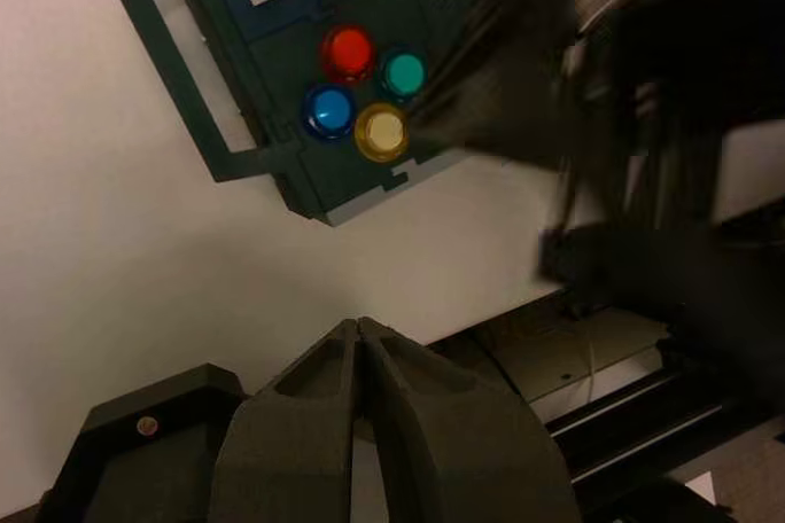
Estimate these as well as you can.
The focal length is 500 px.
> How wide is the yellow button at (x=379, y=127), for grasping purposes (cm)? Return JSON.
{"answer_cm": 2.9}
> What distance is the yellow button at (x=379, y=127) from the camera at (cm)? Return JSON.
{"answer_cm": 28.0}
